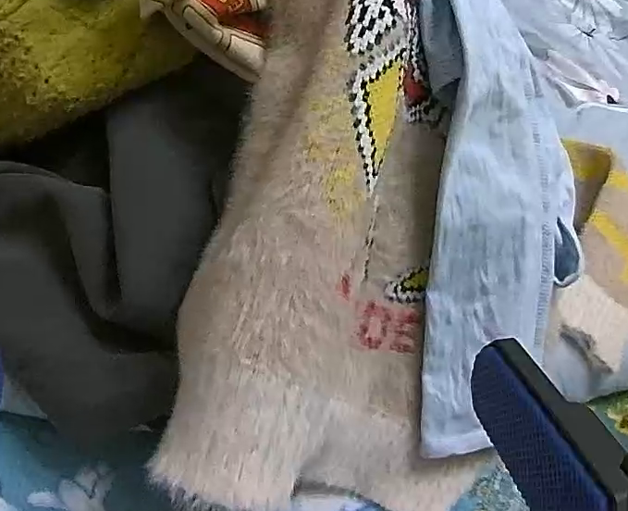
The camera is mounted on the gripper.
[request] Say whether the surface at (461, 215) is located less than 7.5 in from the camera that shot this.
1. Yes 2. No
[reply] 2
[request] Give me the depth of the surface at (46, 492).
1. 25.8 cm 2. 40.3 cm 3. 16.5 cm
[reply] 1
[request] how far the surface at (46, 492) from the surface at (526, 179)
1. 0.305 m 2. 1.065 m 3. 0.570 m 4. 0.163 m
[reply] 1
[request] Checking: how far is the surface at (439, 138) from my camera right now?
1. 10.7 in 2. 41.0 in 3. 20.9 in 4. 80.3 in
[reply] 1
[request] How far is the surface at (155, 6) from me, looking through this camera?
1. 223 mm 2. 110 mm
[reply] 1
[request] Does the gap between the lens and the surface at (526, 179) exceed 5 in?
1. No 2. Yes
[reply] 2
